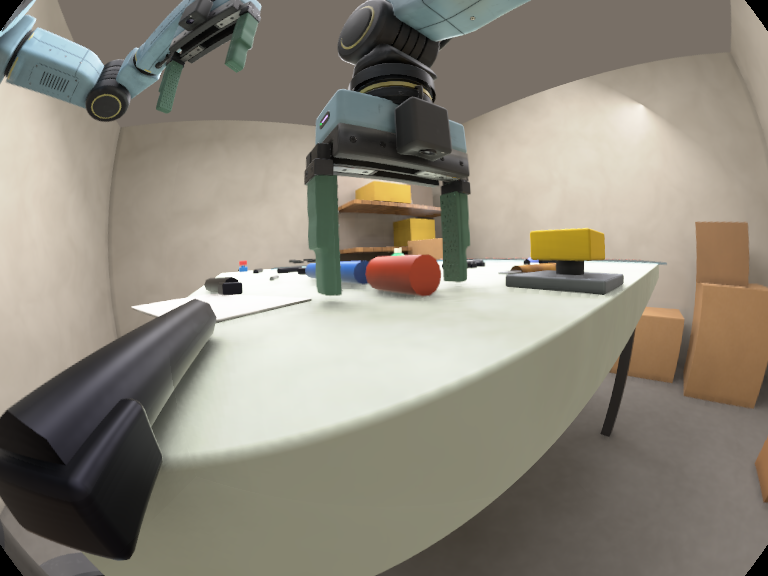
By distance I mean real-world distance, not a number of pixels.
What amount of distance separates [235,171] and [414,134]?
2.954 metres

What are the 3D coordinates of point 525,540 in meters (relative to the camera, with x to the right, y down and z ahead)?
(0.405, 0.722, 0.486)

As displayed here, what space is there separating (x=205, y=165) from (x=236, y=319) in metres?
3.002

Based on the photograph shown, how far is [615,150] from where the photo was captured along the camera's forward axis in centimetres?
149.2

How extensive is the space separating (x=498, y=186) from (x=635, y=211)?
1.432 metres

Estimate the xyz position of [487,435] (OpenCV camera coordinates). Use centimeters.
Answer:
(2.7, 3.9, 6.3)

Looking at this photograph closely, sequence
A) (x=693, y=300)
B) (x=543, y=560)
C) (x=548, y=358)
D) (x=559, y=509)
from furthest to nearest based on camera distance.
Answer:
(x=693, y=300), (x=559, y=509), (x=543, y=560), (x=548, y=358)

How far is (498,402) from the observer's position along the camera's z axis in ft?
0.209

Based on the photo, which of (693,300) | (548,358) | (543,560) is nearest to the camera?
(548,358)

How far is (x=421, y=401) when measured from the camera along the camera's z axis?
5.0 cm

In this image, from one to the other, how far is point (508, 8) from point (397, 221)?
274.2 centimetres

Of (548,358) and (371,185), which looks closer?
(548,358)

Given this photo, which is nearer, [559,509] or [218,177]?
[559,509]

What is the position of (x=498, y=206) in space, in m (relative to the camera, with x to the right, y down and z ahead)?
(1.186, -0.844, 2.635)

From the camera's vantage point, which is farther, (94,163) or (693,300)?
(94,163)

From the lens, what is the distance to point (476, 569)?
429mm

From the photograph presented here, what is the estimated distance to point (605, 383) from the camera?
1.279m

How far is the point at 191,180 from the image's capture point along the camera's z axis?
2.172 meters

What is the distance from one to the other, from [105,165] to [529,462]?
3256 millimetres

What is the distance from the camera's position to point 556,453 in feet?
2.749

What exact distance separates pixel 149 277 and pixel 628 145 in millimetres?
4375

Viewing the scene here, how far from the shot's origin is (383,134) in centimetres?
16.0

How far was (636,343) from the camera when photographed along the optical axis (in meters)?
1.243
